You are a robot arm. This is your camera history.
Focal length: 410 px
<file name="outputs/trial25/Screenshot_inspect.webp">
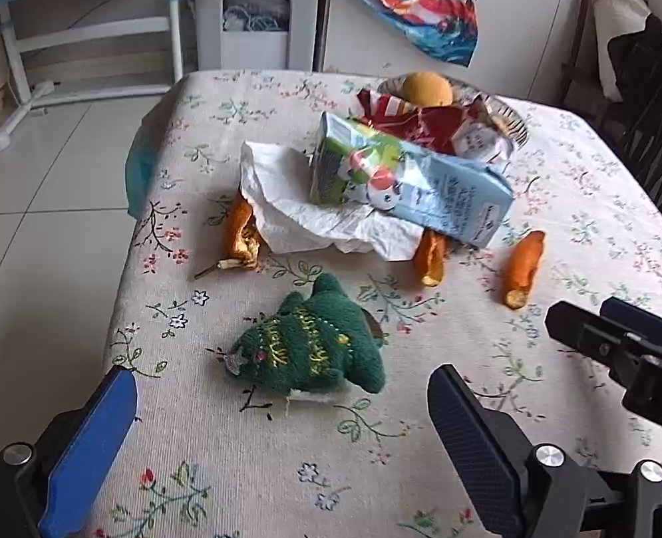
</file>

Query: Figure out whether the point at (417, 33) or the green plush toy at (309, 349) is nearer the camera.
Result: The green plush toy at (309, 349)
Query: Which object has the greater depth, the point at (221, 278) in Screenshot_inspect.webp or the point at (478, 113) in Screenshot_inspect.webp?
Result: The point at (478, 113) in Screenshot_inspect.webp
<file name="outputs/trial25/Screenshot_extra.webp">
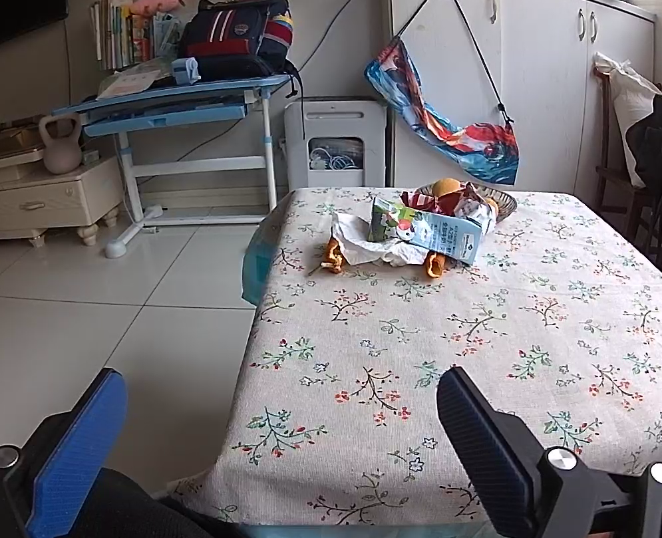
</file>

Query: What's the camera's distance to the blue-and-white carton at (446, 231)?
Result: 42.8 centimeters
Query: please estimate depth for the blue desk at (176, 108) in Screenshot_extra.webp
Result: 113.0 centimeters
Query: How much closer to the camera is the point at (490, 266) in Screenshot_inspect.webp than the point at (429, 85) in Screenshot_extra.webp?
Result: 104.4 centimeters
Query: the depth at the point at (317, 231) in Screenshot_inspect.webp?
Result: 21.0 centimeters
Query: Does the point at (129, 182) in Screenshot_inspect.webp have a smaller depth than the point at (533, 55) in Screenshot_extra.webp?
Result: Yes
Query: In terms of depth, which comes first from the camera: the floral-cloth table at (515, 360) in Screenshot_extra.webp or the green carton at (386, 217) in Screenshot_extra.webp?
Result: The floral-cloth table
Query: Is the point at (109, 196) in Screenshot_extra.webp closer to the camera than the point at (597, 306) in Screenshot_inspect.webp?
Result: No
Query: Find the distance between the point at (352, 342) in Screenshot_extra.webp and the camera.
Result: 32.9 centimeters
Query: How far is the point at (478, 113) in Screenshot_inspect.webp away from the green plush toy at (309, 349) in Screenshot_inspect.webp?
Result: 22.7 centimeters
